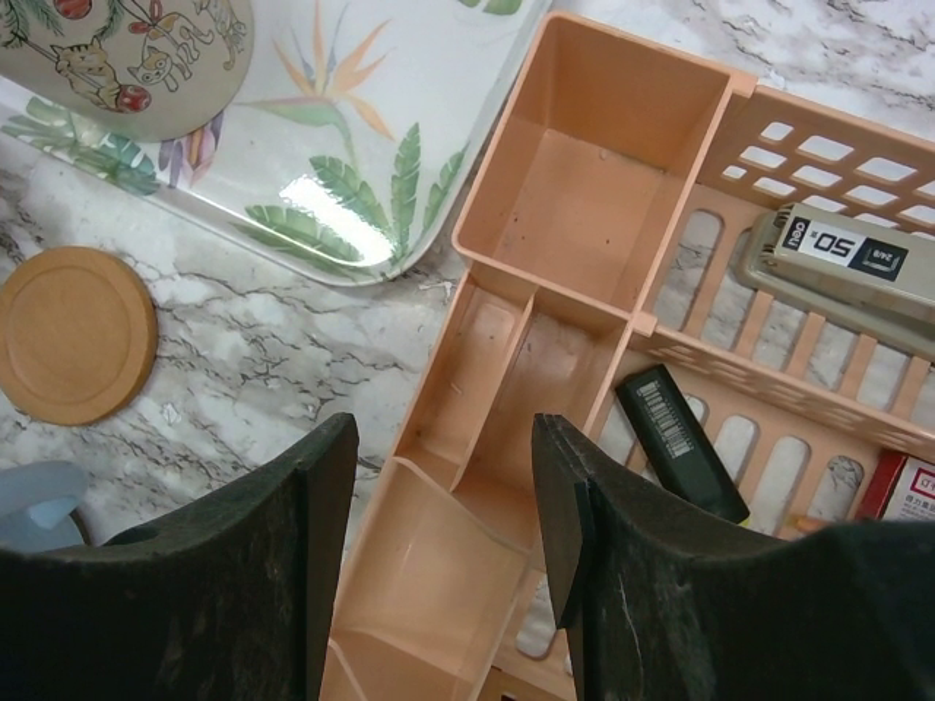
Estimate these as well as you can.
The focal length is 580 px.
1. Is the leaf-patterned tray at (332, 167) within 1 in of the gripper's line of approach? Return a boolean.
False
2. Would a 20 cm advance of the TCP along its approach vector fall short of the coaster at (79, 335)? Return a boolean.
False
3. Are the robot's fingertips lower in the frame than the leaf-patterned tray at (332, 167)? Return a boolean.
True.
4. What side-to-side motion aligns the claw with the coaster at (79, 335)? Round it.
19 cm left, approximately.
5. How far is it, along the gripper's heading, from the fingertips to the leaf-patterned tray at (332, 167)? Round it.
Roughly 16 cm.
